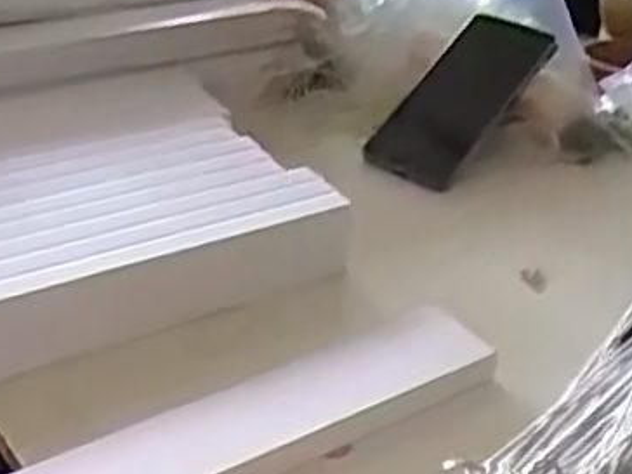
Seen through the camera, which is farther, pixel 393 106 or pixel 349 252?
pixel 393 106

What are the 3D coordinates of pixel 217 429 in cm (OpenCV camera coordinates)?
(-4.6, 9.1, 48.9)

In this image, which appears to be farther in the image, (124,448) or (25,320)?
(25,320)

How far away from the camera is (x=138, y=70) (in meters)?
0.75

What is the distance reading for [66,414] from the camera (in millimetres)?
576

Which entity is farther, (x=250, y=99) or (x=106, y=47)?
(x=250, y=99)

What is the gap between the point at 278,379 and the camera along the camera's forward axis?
1.719ft

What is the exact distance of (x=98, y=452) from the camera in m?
0.47

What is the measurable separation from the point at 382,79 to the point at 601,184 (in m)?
0.18

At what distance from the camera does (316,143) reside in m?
0.81

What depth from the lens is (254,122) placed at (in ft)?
2.75

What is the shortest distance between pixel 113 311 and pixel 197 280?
1.97 inches

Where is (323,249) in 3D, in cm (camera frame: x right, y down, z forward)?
(0.5, 0.7, 61.3)

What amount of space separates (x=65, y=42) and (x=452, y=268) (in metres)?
0.33

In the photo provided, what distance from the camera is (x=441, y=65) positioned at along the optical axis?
783 millimetres

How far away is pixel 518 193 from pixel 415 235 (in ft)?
0.32

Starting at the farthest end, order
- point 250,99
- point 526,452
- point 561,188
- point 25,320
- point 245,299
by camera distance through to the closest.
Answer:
point 250,99, point 561,188, point 245,299, point 25,320, point 526,452

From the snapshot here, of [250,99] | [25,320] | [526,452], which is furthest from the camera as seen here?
[250,99]

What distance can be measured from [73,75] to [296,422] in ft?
1.16

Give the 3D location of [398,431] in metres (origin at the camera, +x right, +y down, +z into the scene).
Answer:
(0.042, 0.098, 0.527)

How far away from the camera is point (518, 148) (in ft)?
2.43

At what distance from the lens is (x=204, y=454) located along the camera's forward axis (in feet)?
1.56

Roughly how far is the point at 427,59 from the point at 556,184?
0.459 ft
